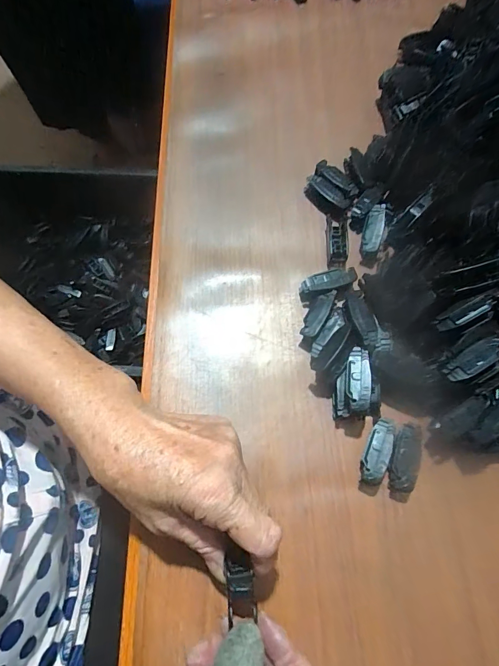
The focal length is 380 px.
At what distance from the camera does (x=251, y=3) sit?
0.492m

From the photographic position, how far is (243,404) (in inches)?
11.76

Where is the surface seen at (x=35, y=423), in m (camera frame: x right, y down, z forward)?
(-0.211, 0.089, 0.372)

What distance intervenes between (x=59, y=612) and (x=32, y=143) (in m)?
1.551

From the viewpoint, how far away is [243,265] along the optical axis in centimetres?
34.8

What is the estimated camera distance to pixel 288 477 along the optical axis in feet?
0.921

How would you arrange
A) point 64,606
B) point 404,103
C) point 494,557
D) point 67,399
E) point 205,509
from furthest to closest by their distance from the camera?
1. point 404,103
2. point 64,606
3. point 494,557
4. point 67,399
5. point 205,509

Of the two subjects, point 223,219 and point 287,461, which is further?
point 223,219

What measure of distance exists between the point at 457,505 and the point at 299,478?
0.119m

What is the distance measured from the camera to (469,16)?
0.441 meters

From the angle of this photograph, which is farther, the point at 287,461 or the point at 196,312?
the point at 196,312

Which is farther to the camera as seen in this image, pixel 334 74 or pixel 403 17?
pixel 403 17

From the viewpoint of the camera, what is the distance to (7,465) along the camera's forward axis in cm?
29.4

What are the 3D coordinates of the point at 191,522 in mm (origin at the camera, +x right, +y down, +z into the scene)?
(-34, 111, 221)

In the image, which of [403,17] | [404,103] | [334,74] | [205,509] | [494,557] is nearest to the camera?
[205,509]

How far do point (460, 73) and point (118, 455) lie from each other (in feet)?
1.542

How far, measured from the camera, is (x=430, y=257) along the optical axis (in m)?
0.297

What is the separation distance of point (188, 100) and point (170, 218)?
0.510 ft

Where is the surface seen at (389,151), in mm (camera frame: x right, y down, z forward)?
(134, -173, 359)

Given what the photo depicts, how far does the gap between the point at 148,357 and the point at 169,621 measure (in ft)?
0.604

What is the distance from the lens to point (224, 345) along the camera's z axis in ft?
1.047

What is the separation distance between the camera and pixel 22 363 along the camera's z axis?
0.231 meters

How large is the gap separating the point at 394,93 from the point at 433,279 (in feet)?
0.794
